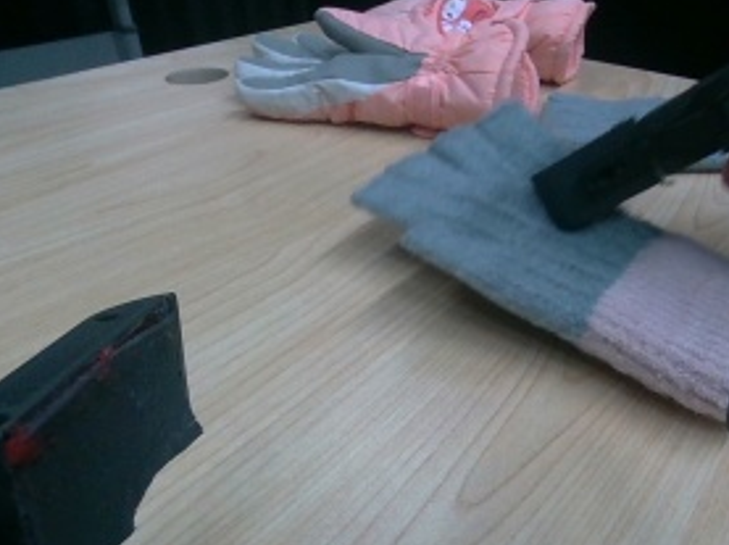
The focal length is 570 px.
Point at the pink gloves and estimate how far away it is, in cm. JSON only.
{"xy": [440, 56], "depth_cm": 34.1}
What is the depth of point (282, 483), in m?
0.152
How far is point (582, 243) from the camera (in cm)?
20.2
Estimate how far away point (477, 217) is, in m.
0.213
